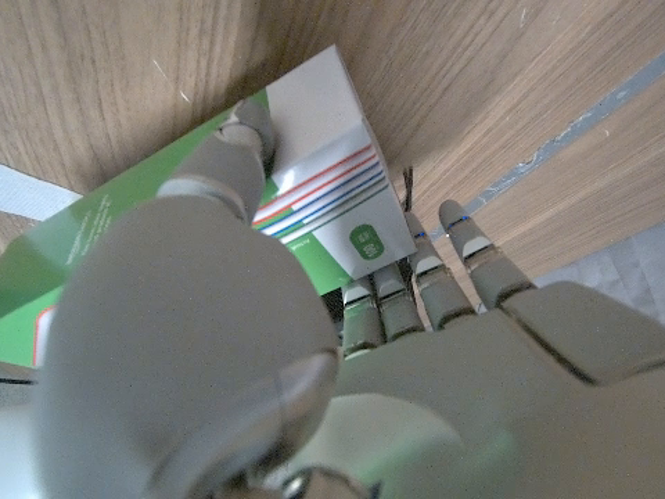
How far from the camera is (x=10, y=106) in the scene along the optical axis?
0.181 m

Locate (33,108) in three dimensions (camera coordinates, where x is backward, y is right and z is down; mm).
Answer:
(-183, -156, -68)

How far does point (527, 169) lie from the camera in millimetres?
244

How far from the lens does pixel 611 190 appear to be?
0.912 ft

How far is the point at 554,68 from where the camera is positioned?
0.171 m

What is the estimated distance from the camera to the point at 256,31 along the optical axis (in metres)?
0.152

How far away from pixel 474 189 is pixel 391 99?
0.125 m

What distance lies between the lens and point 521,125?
0.674 feet

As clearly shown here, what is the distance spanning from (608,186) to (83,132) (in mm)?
416

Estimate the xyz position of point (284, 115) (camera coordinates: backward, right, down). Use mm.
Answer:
(-116, -17, -45)

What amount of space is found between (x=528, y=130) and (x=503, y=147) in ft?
0.061

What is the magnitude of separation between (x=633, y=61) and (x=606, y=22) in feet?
0.133

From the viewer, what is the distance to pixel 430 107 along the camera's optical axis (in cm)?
19.0

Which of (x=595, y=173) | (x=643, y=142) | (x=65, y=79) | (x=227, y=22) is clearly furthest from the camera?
(x=595, y=173)

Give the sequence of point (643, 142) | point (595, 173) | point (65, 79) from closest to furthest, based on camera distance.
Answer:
point (65, 79), point (643, 142), point (595, 173)

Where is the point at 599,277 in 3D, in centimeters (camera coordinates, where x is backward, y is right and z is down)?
(-38.6, 36.6, 3.6)

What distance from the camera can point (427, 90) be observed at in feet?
0.593

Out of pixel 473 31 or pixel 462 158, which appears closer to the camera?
pixel 473 31

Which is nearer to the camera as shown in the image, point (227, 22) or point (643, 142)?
point (227, 22)

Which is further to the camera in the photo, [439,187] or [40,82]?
[439,187]

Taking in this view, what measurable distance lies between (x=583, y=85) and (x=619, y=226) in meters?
0.257

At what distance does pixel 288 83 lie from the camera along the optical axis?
122mm

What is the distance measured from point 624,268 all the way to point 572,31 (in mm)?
351
